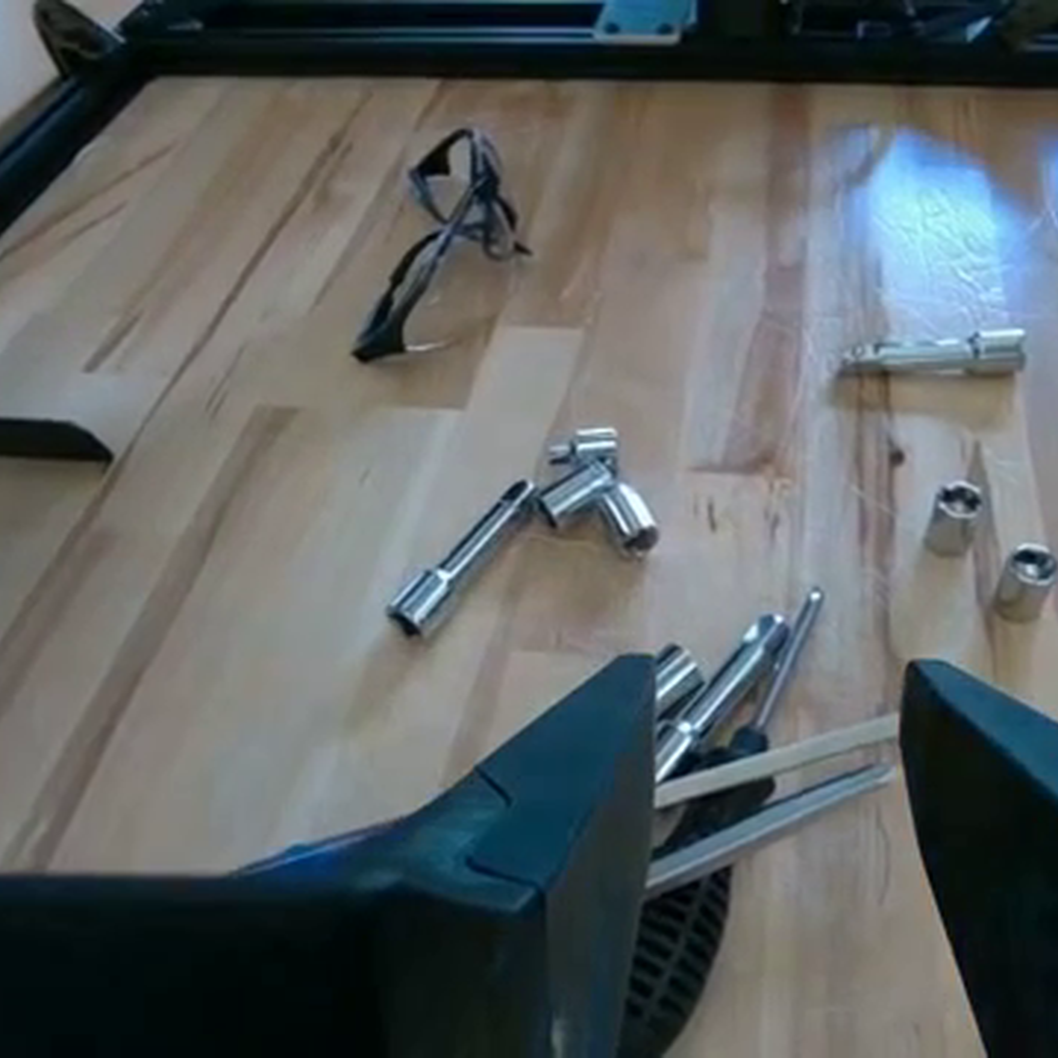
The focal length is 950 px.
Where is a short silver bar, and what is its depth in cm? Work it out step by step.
Location: (933, 354)
Opposite edges: (850, 352), (1024, 352)
Span in the image = 1024 - 850 = 174 px
Physical span ≈ 6.8 cm
Depth = focal length × physical span / span in the image = 950 × 6.8 / 174 = 37.1 cm
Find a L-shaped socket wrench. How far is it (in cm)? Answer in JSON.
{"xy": [501, 530], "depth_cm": 33.3}
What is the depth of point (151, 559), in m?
0.341
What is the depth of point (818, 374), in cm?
38.6
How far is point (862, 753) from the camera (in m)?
0.283
